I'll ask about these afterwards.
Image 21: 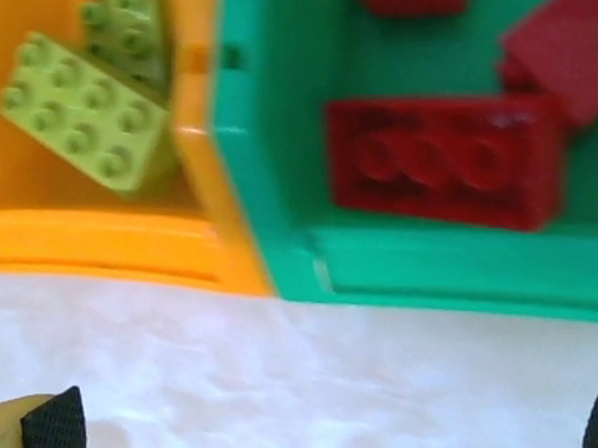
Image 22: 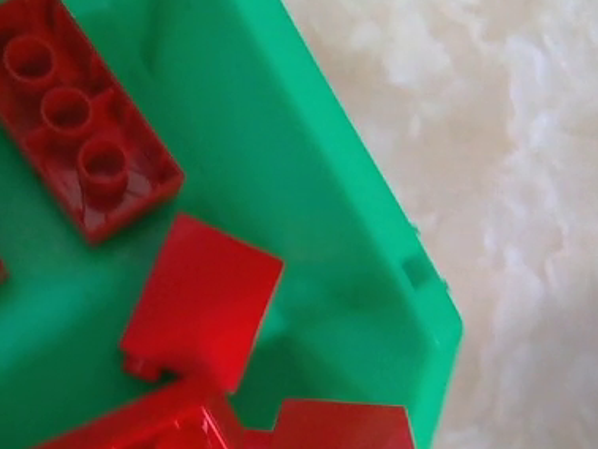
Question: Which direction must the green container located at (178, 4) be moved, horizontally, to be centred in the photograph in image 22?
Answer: right

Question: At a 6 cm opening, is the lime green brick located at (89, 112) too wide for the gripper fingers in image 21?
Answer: no

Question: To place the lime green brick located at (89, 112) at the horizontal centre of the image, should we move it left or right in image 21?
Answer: right

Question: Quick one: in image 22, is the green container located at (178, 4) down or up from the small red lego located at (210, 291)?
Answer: up

